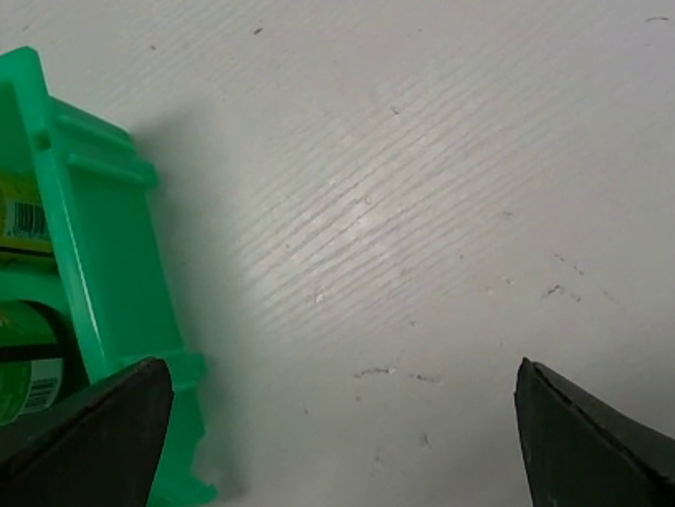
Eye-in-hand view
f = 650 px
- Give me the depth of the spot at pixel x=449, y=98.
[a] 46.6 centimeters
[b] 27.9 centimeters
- b
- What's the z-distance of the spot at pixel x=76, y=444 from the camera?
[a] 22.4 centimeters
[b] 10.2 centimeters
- b
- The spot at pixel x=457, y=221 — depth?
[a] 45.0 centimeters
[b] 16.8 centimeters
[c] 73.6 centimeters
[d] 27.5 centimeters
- d
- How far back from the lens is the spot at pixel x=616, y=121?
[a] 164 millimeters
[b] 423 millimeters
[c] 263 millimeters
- c
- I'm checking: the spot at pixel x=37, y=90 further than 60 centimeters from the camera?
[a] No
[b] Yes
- a
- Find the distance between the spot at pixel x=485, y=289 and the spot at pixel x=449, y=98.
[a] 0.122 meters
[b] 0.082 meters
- b
